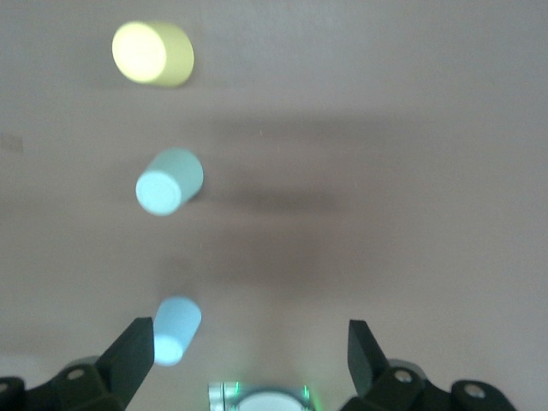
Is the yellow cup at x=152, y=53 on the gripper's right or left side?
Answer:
From what I can see, left.
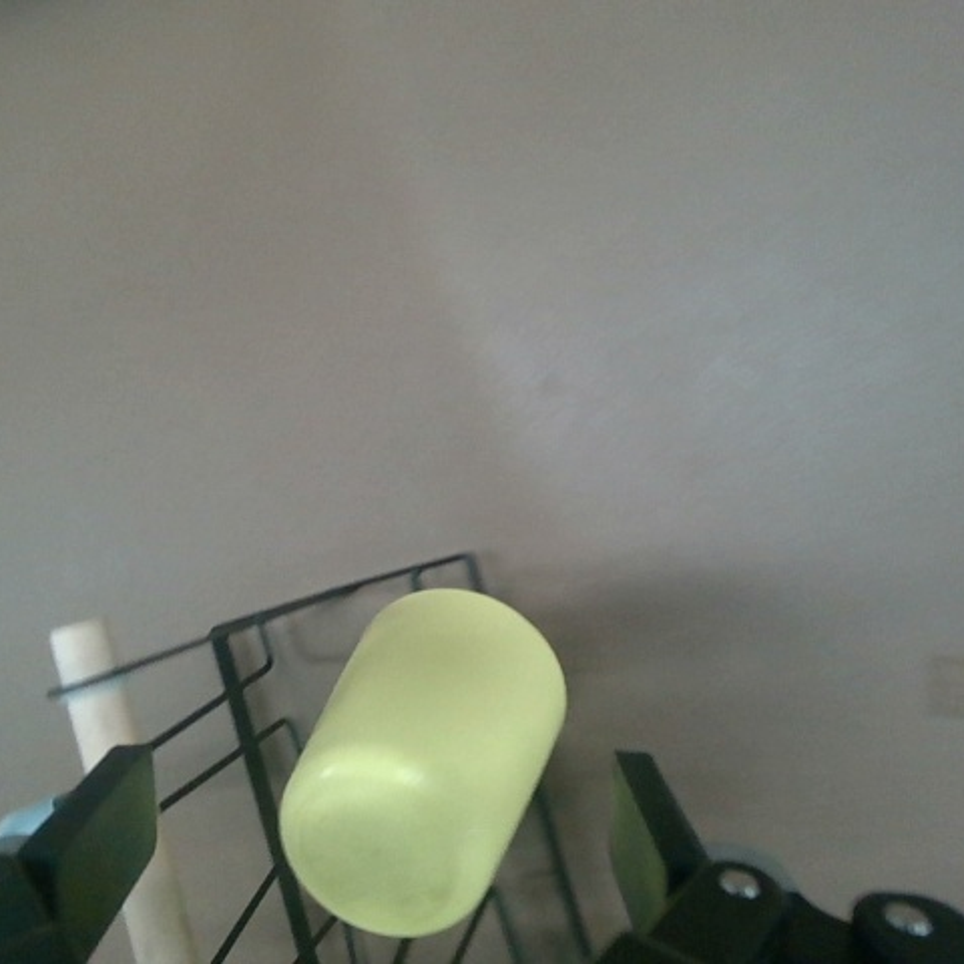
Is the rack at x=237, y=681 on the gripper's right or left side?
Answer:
From what I can see, left.
